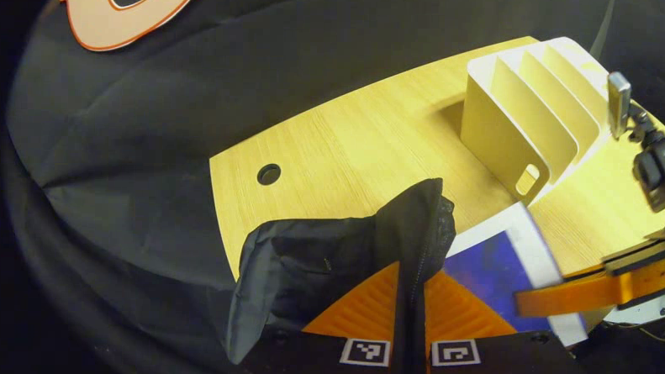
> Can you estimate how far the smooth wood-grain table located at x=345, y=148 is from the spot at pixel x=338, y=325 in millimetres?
Close to 523 millimeters.
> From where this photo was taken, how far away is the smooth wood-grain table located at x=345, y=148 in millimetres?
About 590 millimeters from the camera.
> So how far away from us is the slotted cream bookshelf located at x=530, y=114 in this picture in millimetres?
376 millimeters from the camera.
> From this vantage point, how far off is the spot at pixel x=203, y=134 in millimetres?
Depth: 596 millimeters.
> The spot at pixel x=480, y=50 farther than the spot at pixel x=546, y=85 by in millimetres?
The gap is 280 millimeters.
